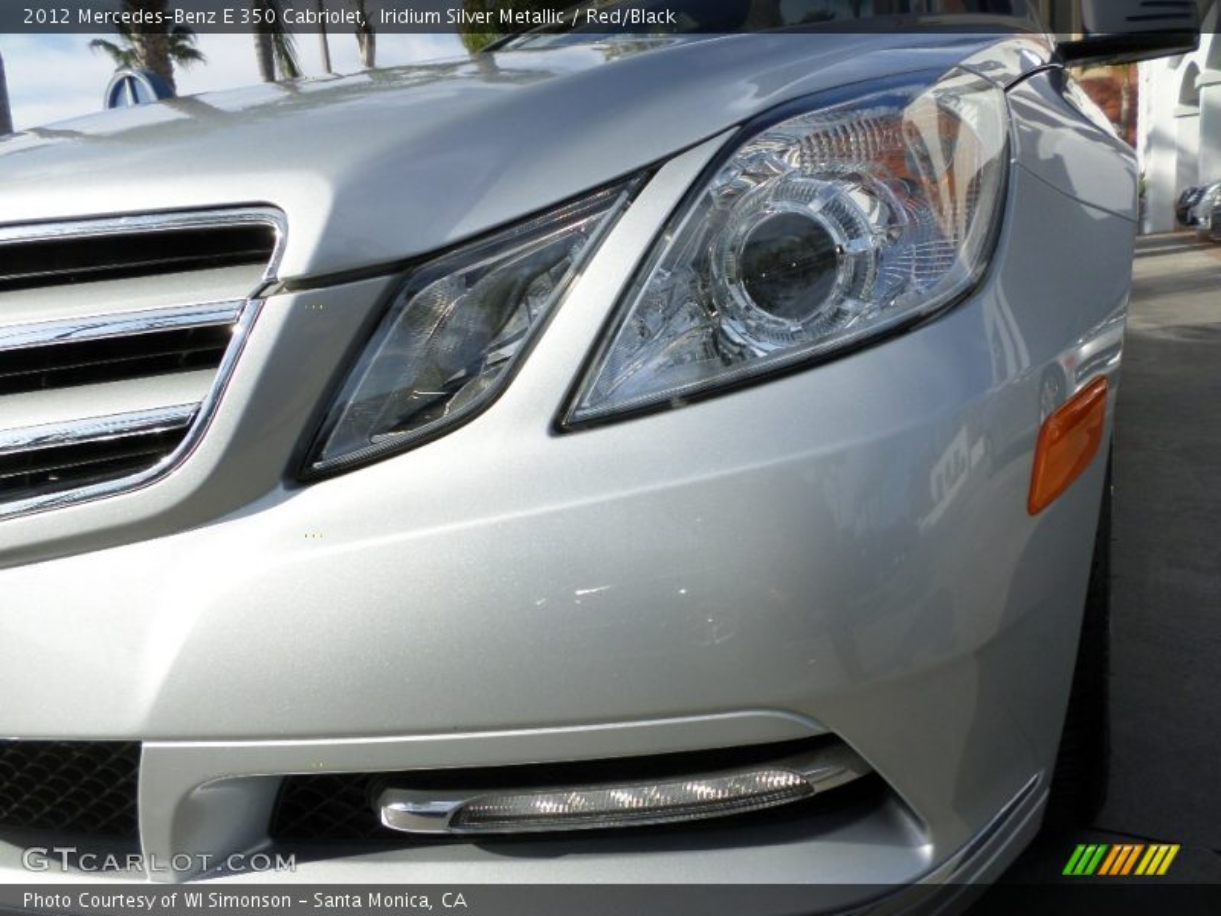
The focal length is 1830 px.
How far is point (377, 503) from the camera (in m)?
1.324
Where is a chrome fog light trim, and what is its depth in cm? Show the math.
Location: (620, 800)
Opposite edges: (382, 823), (867, 773)
Apparent size = sqrt((867 - 382)^2 + (823 - 773)^2) = 488 px
Actual size: about 36.9 cm
Distance from the camera = focal length * actual size / apparent size = 1830 * 36.9 / 488 = 138.4 cm
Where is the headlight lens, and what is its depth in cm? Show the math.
Location: (812, 245)
Opposite edges: (568, 416), (1005, 116)
Apparent size = sqrt((1005 - 568)^2 + (416 - 116)^2) = 530 px
Actual size: about 41.1 cm
Distance from the camera = focal length * actual size / apparent size = 1830 * 41.1 / 530 = 141.9 cm
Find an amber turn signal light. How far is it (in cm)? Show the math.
Location: (1067, 445)
Opposite edges: (1030, 513), (1102, 379)
Apparent size = sqrt((1102 - 1030)^2 + (513 - 379)^2) = 152 px
Actual size: about 12.1 cm
Distance from the camera = focal length * actual size / apparent size = 1830 * 12.1 / 152 = 145.7 cm
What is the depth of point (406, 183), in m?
1.406
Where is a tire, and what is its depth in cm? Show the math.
Location: (1087, 701)
Opposite edges: (1072, 826), (1108, 460)
Apparent size = sqrt((1108 - 1072)^2 + (826 - 460)^2) = 368 px
Actual size: about 34.9 cm
Distance from the camera = focal length * actual size / apparent size = 1830 * 34.9 / 368 = 173.6 cm
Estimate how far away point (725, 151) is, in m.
1.425
